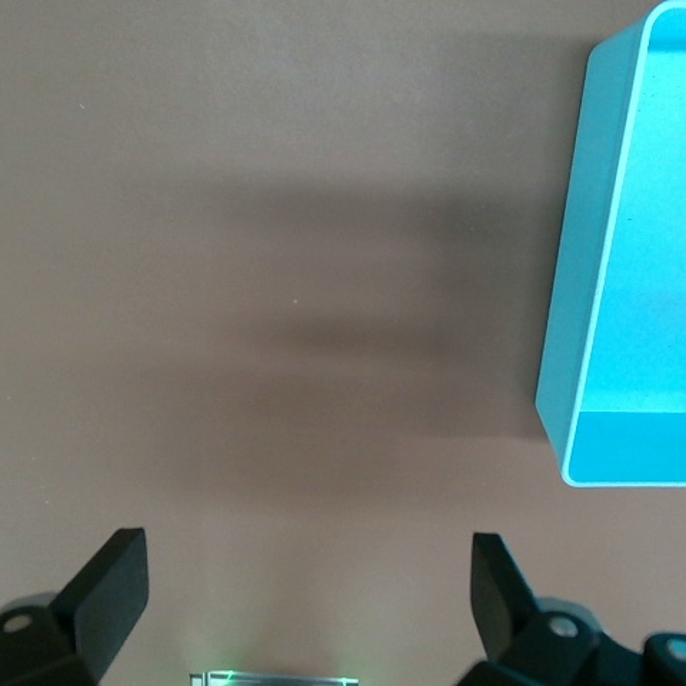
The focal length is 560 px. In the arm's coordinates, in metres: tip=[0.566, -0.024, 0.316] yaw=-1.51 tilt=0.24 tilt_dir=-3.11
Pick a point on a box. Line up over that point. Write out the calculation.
Box: at (672, 379)
Spot straight below the gripper: (335, 283)
Gap right in the picture ≈ 0.298 m
Gap up in the picture ≈ -0.089 m
Picture right, in the arm's axes = (cos(yaw), sin(yaw)) = (cos(-1.51), sin(-1.51)) = (0.061, -0.998)
Picture up, in the arm's axes = (-sin(yaw), cos(yaw)) = (0.998, 0.061)
Move = gap right · picture right + gap up · picture up = 0.298 · (0.061, -0.998) + (-0.089) · (0.998, 0.061) = (-0.071, -0.303) m
Target = tip + move = (0.566, -0.024) + (-0.071, -0.303) = (0.495, -0.327) m
Length of the move = √((-0.071)² + (-0.303)²) = 0.311 m
Lined up to begin with (within 0.02 m)? 0.311 ≥ 0.02, so no
